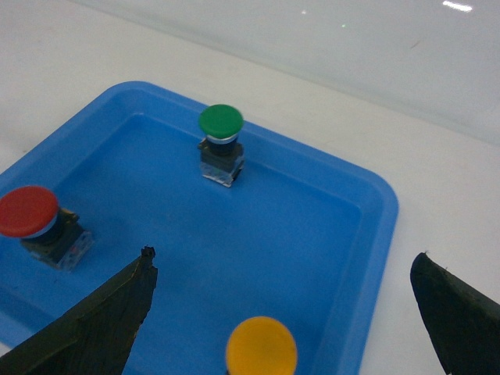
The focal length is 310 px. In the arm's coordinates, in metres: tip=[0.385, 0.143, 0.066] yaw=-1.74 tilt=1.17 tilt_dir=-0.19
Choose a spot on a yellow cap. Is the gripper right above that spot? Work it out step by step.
Yellow cap: pixel (262, 347)
Where the gripper would land: (262, 331)
Error right in the picture ≈ 0.000 m
Error up in the picture ≈ -0.008 m
Picture right, in the arm's axes = (cos(yaw), sin(yaw)) = (cos(-1.74), sin(-1.74)) = (-0.168, -0.986)
Picture up, in the arm's axes = (-sin(yaw), cos(yaw)) = (0.986, -0.168)
Move = error right * picture right + error up * picture up = 0.000 * (-0.168, -0.986) + (-0.008) * (0.986, -0.168) = (-0.008, 0.001) m
New position = tip + move = (0.385, 0.143) + (-0.008, 0.001) = (0.377, 0.144) m
Length of the move = sqrt((-0.008)^2 + 0.001^2) = 0.008 m
Lined up (within 0.02 m)? 0.008 < 0.02, so yes
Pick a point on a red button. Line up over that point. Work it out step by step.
Red button: pixel (27, 212)
Where the gripper would land: (262, 331)
Error right in the picture ≈ -0.156 m
Error up in the picture ≈ 0.068 m
Picture right, in the arm's axes = (cos(yaw), sin(yaw)) = (cos(-1.74), sin(-1.74)) = (-0.168, -0.986)
Picture up, in the arm's axes = (-sin(yaw), cos(yaw)) = (0.986, -0.168)
Move = error right * picture right + error up * picture up = -0.156 * (-0.168, -0.986) + 0.068 * (0.986, -0.168) = (0.093, 0.142) m
New position = tip + move = (0.385, 0.143) + (0.093, 0.142) = (0.478, 0.285) m
Length of the move = sqrt(0.093^2 + 0.142^2) = 0.170 m
Lined up before the move (within 0.02 m)? 0.170 >= 0.02, so no
